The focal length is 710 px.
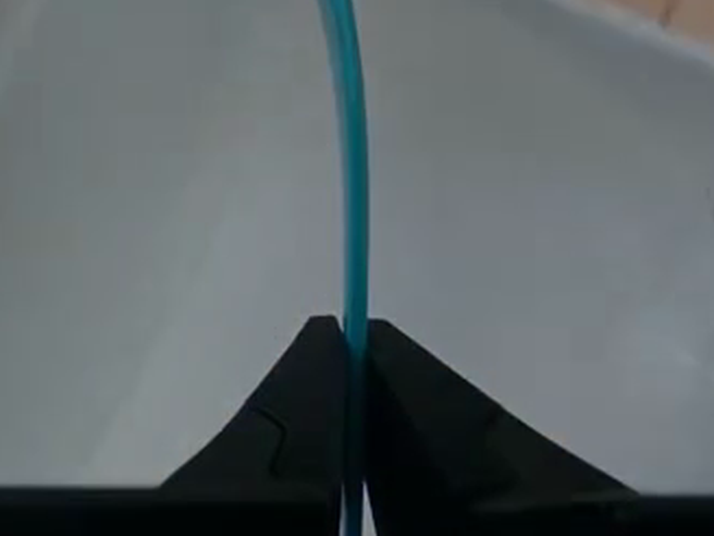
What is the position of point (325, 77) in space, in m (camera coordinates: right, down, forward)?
(-0.008, -0.044, 0.162)

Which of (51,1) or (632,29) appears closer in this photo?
(632,29)

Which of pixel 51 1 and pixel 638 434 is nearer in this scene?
pixel 638 434

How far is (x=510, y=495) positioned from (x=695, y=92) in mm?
113

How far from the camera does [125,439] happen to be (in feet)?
0.555

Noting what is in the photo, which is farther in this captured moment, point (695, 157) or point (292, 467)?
point (695, 157)

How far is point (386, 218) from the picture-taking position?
156 mm

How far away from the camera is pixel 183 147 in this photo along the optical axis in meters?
0.169

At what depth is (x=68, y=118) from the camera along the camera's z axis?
17.8 centimetres

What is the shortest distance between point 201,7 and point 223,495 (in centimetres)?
15.6

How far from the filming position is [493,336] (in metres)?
0.150

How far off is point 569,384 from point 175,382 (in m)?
0.088

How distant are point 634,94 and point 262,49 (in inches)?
3.24

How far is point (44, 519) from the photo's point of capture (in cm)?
3.3

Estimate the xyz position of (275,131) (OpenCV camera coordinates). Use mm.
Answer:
(-19, -32, 164)

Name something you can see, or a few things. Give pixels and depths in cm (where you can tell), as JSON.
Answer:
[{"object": "white bin", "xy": [142, 232], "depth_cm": 17.1}, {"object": "blue-handled fork", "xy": [355, 149]}]

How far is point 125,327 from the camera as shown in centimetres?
17.1

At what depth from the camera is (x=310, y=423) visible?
0.071 meters
